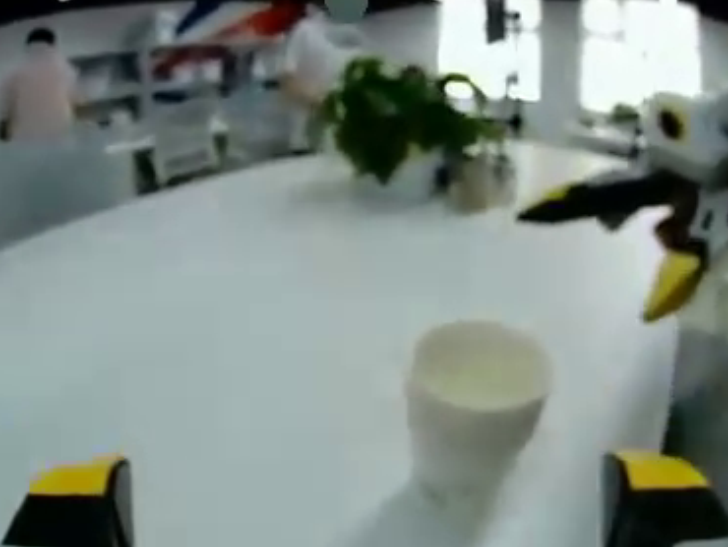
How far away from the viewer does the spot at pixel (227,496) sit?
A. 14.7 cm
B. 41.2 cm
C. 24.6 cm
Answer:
C.
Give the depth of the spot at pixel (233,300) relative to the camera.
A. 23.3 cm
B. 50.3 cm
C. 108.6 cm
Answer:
B.
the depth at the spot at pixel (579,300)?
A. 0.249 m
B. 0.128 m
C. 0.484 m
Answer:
C.
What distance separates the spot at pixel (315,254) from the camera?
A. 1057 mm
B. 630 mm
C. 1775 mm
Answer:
B.
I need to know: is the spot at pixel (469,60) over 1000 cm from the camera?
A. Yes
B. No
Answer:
B.
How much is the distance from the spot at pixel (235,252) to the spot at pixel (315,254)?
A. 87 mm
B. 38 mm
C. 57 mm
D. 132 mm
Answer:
D.
